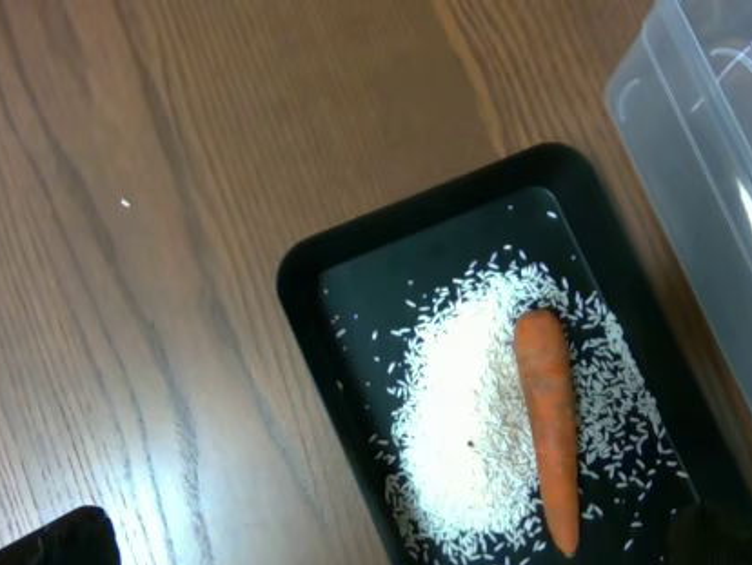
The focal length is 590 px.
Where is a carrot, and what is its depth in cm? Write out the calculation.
Pixel: (542, 347)
Endpoints: (535, 312), (575, 550)
Apparent size = √((575 − 535)² + (550 − 312)²) = 241 px
Physical size ≈ 13.6 cm
Depth = focal length × physical size / apparent size = 590 × 13.6 / 241 = 33.3 cm
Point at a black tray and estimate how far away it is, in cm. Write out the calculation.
Pixel: (393, 255)
Endpoints: (366, 499), (683, 363)
Apparent size = √((683 − 366)² + (499 − 363)²) = 345 px
Physical size ≈ 20.0 cm
Depth = focal length × physical size / apparent size = 590 × 20.0 / 345 = 34.2 cm
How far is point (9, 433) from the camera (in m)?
0.334
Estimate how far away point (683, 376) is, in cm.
34.3
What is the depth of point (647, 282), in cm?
34.7
